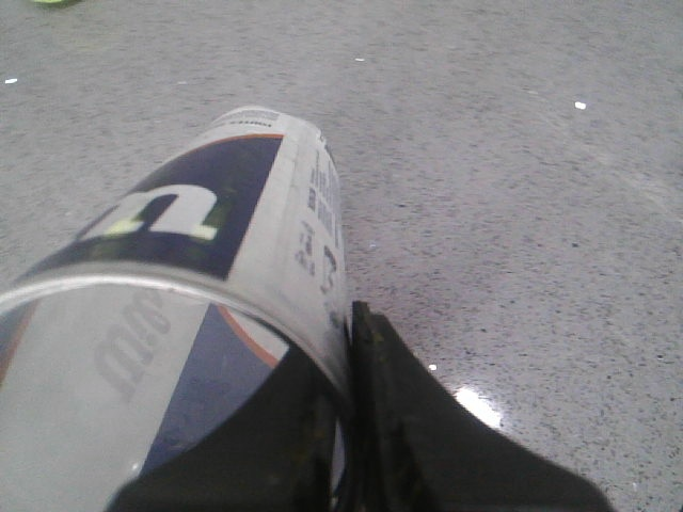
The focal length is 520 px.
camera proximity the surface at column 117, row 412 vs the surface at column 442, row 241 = the surface at column 117, row 412
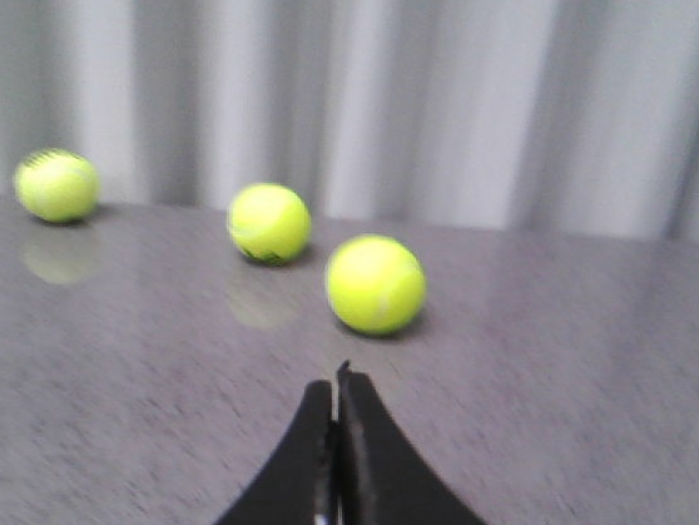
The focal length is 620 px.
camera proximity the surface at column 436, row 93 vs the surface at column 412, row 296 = the surface at column 412, row 296
